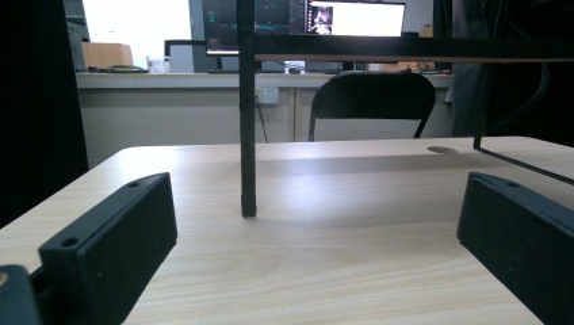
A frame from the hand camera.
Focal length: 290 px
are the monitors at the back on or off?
They're on, with content showing on the screens.
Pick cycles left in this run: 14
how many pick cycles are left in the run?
14 pick cycles
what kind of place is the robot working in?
It looks like an office or lab, with desks and monitors in the background.
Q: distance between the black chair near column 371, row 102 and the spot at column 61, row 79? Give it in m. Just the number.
1.02
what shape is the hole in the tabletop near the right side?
It's round, and looks oval from this angle.
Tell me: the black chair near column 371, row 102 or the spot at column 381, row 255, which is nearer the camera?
spot at column 381, row 255
